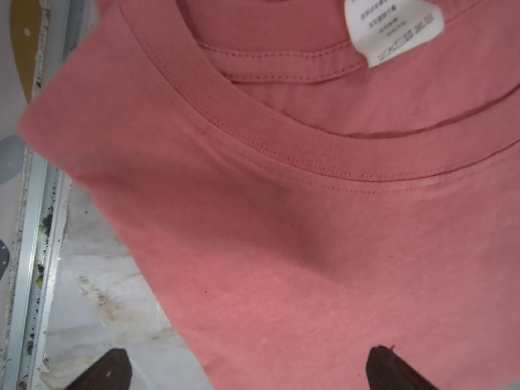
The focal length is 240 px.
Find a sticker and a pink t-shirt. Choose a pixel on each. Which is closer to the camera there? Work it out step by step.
Sticker: pixel (390, 25), depth ~ 9.9 cm
Pink t-shirt: pixel (337, 207), depth ~ 12.2 cm
Compare the depths: 9.9 < 12.2
Answer: sticker
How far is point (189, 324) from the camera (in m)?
0.14
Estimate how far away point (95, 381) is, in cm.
7.3
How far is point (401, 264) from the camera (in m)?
0.13
